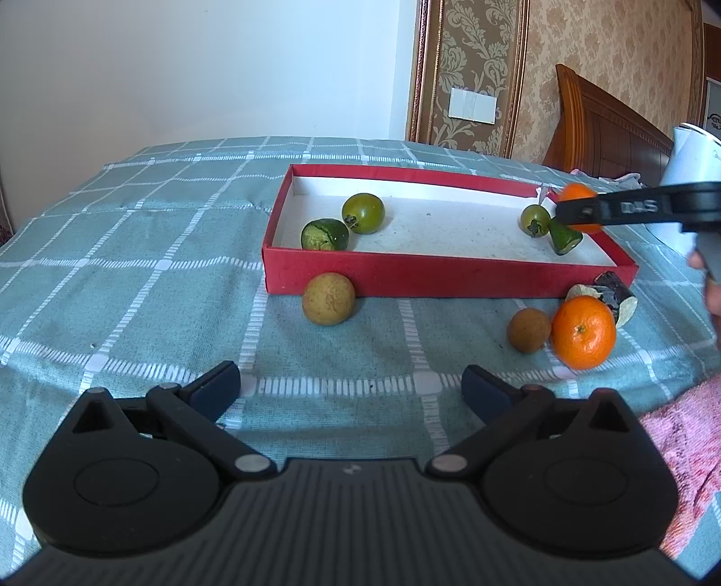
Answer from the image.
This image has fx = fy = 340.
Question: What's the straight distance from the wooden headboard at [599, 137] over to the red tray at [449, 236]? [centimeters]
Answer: 125.3 centimeters

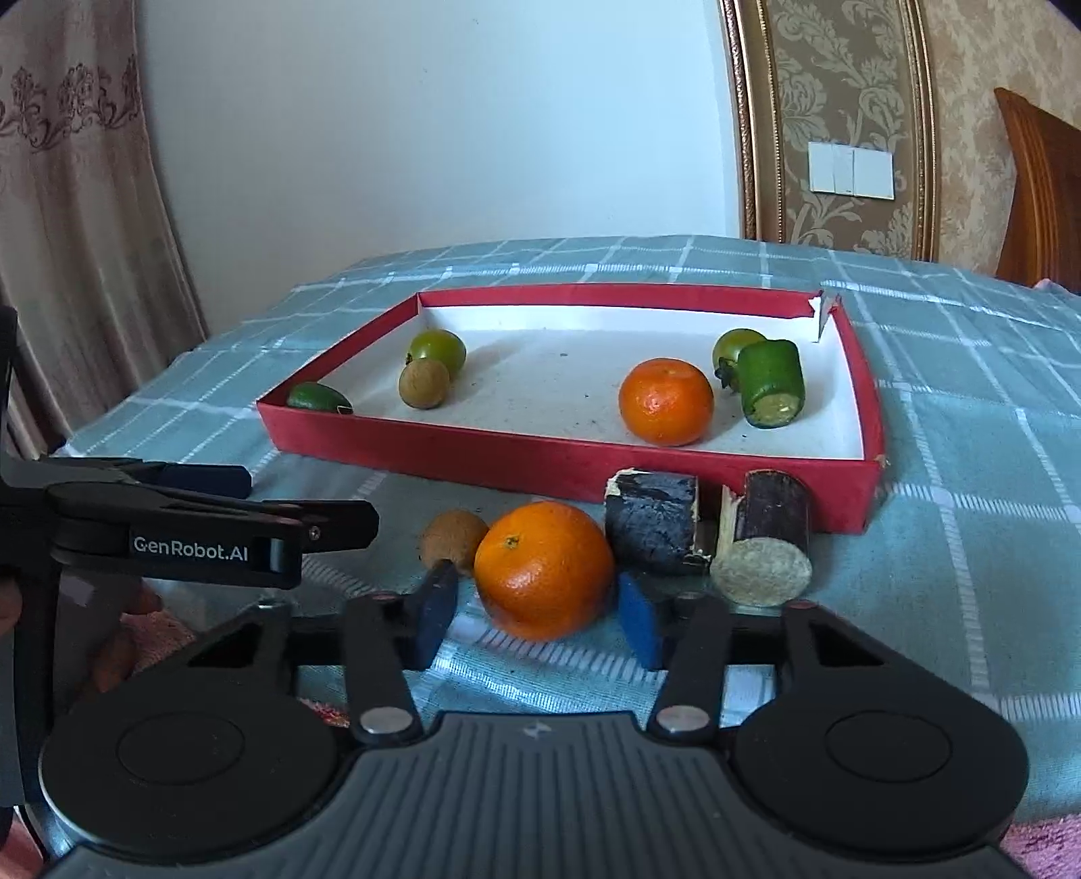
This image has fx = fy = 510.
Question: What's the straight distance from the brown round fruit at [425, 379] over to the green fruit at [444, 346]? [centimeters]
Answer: 3.4 centimeters

